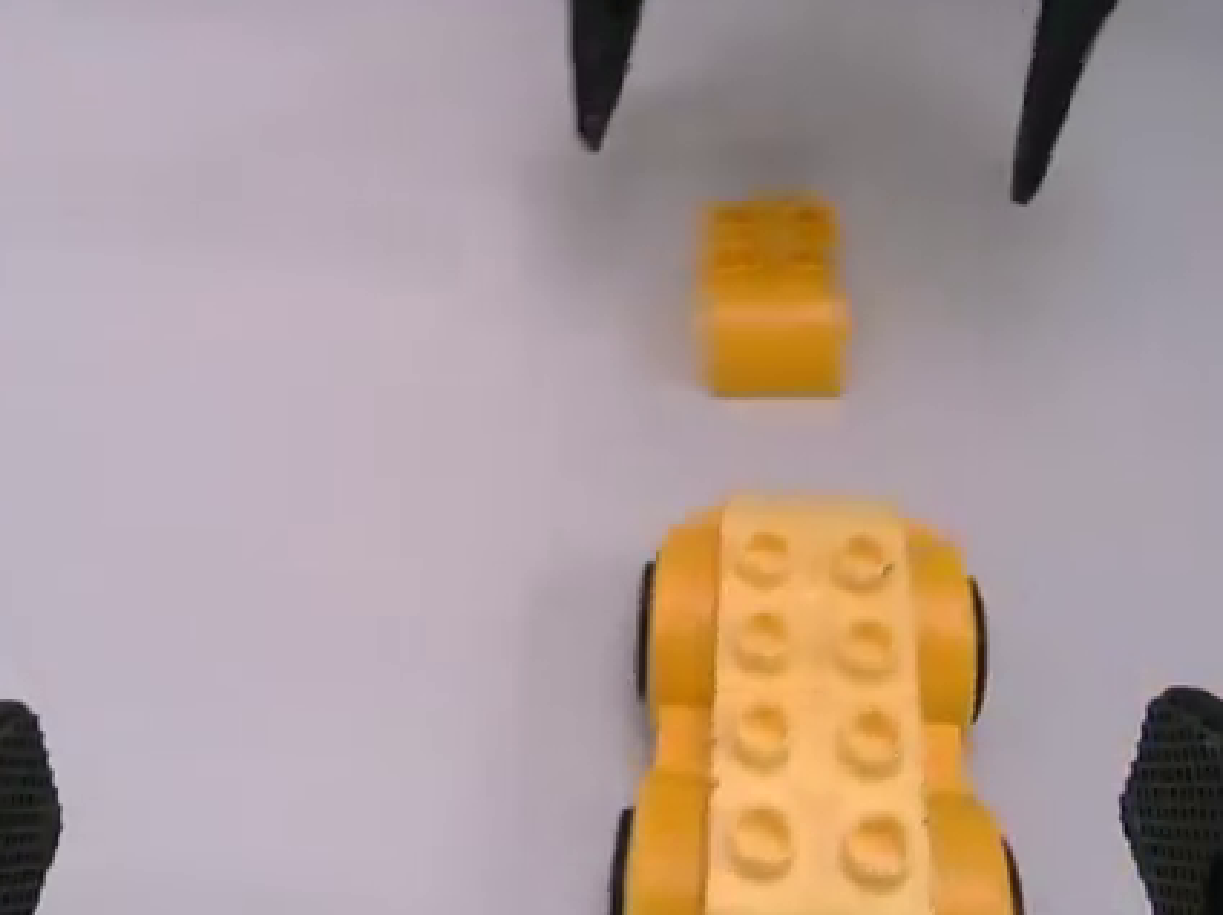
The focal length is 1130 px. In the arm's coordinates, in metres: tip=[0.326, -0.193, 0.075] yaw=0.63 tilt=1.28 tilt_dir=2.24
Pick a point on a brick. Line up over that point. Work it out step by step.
Brick: pixel (775, 309)
Going straight down, the gripper lands: below the picture
Offset right in the picture: about 0.031 m
Offset up in the picture: about 0.148 m
Picture right, in the arm's axes = (cos(yaw), sin(yaw)) = (cos(0.63), sin(0.63)) = (0.808, 0.589)
Picture up, in the arm's axes = (-sin(yaw), cos(yaw)) = (-0.589, 0.808)
Move = offset right * picture right + offset up * picture up = 0.031 * (0.808, 0.589) + 0.148 * (-0.589, 0.808) = (-0.062, 0.138) m
New position = tip + move = (0.326, -0.193) + (-0.062, 0.138) = (0.264, -0.055) m
Length of the move = sqrt((-0.062)^2 + 0.138^2) = 0.151 m
Already lined up (within 0.02 m)? 0.151 >= 0.02, so no
